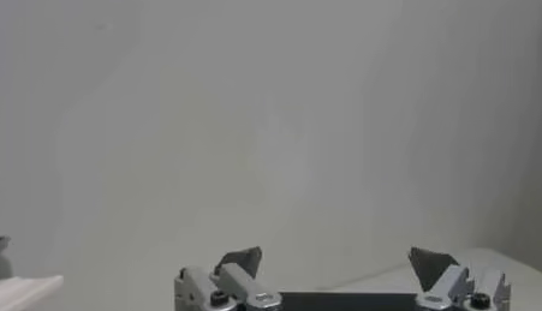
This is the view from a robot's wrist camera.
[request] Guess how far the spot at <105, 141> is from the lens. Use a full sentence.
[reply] Along the camera's viewing axis, the spot at <105, 141> is 0.607 meters out.
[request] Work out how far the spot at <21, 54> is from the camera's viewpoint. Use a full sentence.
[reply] Seen from the camera, the spot at <21, 54> lies at a depth of 0.598 meters.
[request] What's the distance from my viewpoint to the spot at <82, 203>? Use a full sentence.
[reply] The photo places the spot at <82, 203> at a depth of 0.609 meters.
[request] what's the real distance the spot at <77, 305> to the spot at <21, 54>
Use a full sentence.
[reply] Measured in 3D, the distance from the spot at <77, 305> to the spot at <21, 54> is 0.370 meters.
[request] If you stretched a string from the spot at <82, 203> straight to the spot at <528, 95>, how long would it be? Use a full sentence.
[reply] The straight-line distance between the spot at <82, 203> and the spot at <528, 95> is 0.751 meters.
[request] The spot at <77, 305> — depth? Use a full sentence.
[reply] From where the picture was taken, the spot at <77, 305> is about 0.612 meters away.
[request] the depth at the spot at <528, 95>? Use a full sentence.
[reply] From the lens, the spot at <528, 95> is about 0.648 meters away.
